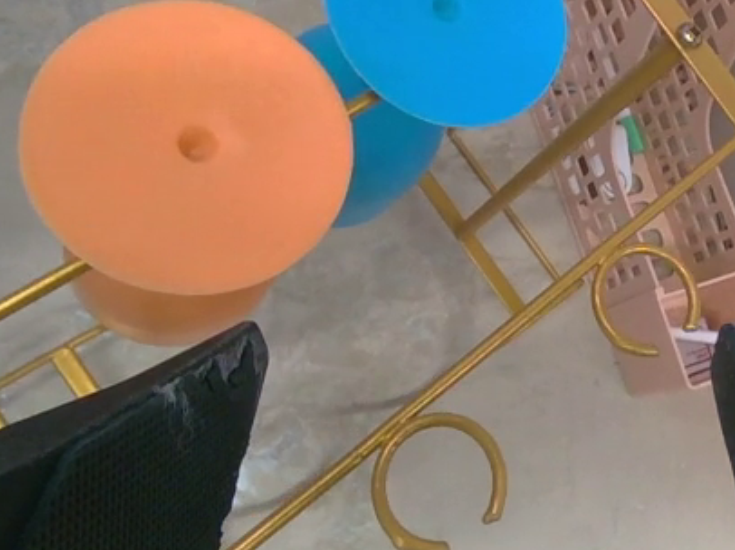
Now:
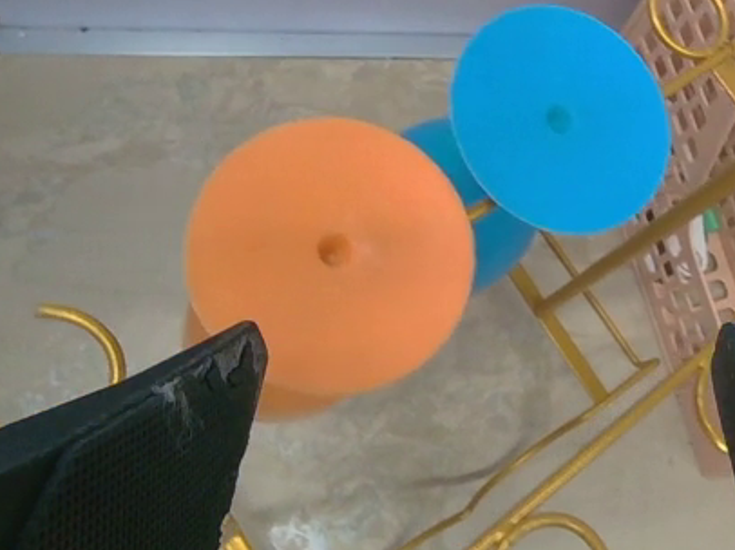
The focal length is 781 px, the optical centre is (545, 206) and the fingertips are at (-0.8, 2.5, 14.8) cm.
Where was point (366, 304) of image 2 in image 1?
[235, 200]
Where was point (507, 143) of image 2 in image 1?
[389, 33]
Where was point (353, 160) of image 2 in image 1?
[214, 46]
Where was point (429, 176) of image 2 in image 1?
[302, 64]
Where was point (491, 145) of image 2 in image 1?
[371, 35]
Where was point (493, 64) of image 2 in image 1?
out of view
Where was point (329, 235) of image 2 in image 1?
[189, 127]
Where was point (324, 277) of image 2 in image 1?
[187, 173]
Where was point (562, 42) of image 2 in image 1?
out of view
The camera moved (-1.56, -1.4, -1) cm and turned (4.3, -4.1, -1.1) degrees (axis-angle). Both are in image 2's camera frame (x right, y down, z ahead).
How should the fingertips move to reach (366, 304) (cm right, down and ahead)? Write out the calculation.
In image 1: (235, 200)
Lens distortion: small
Without the rotation = (235, 200) rotated by (-4.3, 4.1, 1.1) degrees = (297, 253)
Parallax in x = 297 - 366 = -69 px
Pixels from centre = 297 - 545 = -248 px
Depth = (focal length · move right - pixels from centre · move ahead) / parallax = (781 · (-1.56) - (-248) · (-1)) / (-69) = (-1218.36 - 248) / (-69) = -1466.36 / (-69) = 21.3 cm
Right of the camera = (x - centre x) · depth / focal length = (366 - 545) · 21.3 / 781 = -4.9 cm
Down from the camera = (y - centre y) · depth / focal length = (304 - 206) · 21.3 / 781 = 2.7 cm
From the fingertips = (right, down, depth) - fingertips = (-4.9, 2.7, 21.3) - (-0.8, 2.5, 14.8) = (-4.1, 0.2, 6.5) cm
Between the fingers? no
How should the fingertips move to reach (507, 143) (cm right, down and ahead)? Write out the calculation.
In image 1: (389, 33)
Lens distortion: small
Without the rotation = (389, 33) rotated by (-4.3, 4.1, 1.1) degrees = (451, 93)
Parallax in x = 451 - 507 = -56 px
Pixels from centre = 451 - 545 = -94 px
Depth = (focal length · move right - pixels from centre · move ahead) / parallax = (781 · (-1.56) - (-94) · (-1)) / (-56) = (-1218.36 - 94) / (-56) = -1312.36 / (-56) = 23.4 cm
Right of the camera = (x - centre x) · depth / focal length = (507 - 545) · 23.4 / 781 = -1.1 cm
Down from the camera = (y - centre y) · depth / focal length = (143 - 206) · 23.4 / 781 = -1.9 cm
From the fingertips = (right, down, depth) - fingertips = (-1.1, -1.9, 23.4) - (-0.8, 2.5, 14.8) = (-0.3, -4.4, 8.6) cm
Between the fingers? no
